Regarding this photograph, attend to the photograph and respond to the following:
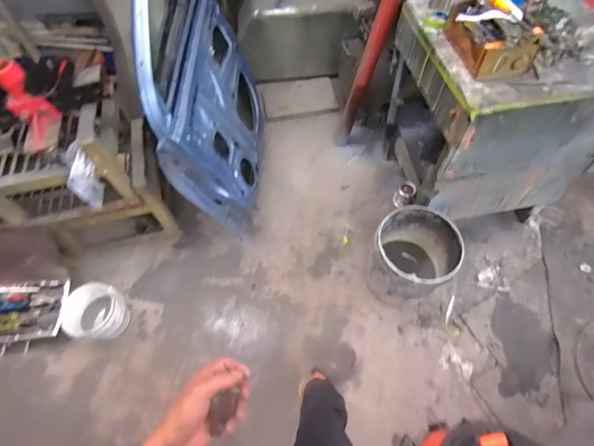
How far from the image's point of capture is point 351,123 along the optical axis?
1815 mm

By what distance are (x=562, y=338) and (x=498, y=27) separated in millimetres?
1182

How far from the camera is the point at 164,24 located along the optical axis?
1349 millimetres

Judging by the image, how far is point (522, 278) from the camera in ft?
4.681

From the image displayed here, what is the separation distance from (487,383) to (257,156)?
1.409 meters

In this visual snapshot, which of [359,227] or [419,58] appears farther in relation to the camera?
[359,227]

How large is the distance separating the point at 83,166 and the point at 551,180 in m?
1.695

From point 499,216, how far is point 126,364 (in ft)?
5.880

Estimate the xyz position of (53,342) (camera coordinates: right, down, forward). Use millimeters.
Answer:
(-956, 471, 1320)

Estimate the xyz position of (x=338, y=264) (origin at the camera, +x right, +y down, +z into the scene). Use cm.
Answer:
(18.3, 18.4, 148.2)

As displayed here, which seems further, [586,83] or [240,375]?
[586,83]

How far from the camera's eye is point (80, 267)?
4.822ft

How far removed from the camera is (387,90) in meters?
1.711

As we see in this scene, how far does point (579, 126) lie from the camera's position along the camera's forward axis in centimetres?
105.2

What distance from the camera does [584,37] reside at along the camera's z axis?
1.041 m

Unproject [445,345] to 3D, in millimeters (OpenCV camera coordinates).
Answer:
(583, 483, 1321)

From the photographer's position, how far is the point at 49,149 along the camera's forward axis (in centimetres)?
113.9

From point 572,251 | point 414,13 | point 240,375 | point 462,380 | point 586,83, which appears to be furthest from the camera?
point 572,251

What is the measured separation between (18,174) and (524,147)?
1.726m

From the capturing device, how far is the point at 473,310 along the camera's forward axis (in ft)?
4.507

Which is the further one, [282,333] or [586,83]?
[282,333]

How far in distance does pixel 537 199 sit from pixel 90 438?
1951 mm

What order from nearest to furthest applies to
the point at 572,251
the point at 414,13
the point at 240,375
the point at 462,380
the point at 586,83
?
1. the point at 240,375
2. the point at 586,83
3. the point at 414,13
4. the point at 462,380
5. the point at 572,251
